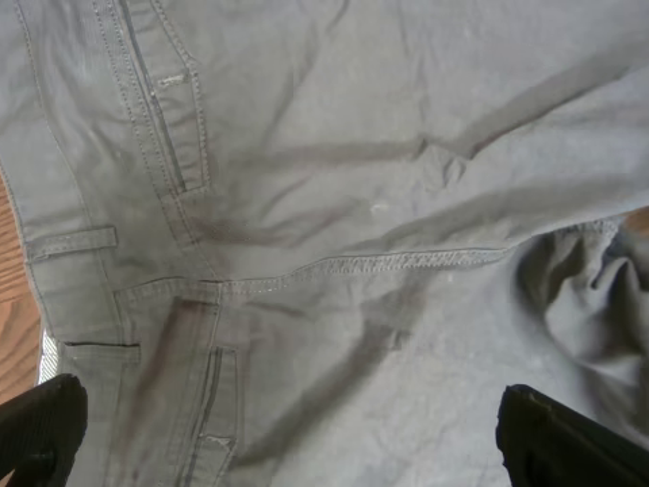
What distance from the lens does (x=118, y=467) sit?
276 millimetres

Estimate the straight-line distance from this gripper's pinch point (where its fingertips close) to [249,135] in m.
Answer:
0.20

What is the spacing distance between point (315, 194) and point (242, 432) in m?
0.16

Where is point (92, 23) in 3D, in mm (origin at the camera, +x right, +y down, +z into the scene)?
(-135, -128, 245)

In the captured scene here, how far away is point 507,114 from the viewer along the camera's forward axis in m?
0.28

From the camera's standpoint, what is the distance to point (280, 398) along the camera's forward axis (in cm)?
29.0

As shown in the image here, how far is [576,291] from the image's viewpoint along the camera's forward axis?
11.87 inches

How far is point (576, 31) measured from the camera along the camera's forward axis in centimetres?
28.2

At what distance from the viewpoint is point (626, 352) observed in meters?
0.31

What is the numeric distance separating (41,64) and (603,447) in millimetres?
306

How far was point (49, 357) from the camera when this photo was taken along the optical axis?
0.26 meters

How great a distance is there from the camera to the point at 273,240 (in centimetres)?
27.3

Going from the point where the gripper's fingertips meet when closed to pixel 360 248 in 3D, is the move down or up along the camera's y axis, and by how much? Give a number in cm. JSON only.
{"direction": "up", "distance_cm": 3.1}

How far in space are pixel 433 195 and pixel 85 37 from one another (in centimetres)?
22.8

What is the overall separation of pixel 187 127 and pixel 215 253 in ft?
0.25

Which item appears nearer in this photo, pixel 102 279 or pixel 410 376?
pixel 102 279

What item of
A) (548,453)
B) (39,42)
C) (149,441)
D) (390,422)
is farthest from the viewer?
(390,422)

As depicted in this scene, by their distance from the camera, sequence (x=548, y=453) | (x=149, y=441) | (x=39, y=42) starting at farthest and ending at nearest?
(x=149, y=441), (x=39, y=42), (x=548, y=453)

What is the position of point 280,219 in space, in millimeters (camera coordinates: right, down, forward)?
(-28, -15, 271)

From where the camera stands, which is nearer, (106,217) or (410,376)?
(106,217)

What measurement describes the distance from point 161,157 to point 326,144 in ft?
0.33

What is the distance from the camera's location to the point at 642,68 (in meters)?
0.29

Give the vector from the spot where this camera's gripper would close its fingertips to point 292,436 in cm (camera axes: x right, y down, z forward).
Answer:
(-1.5, 9.6, 20.0)

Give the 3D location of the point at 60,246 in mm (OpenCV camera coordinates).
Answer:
(-164, 2, 260)

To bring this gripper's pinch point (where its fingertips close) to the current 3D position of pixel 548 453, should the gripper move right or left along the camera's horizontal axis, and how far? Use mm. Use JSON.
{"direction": "right", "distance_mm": 47}

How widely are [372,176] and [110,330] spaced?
19.2 centimetres
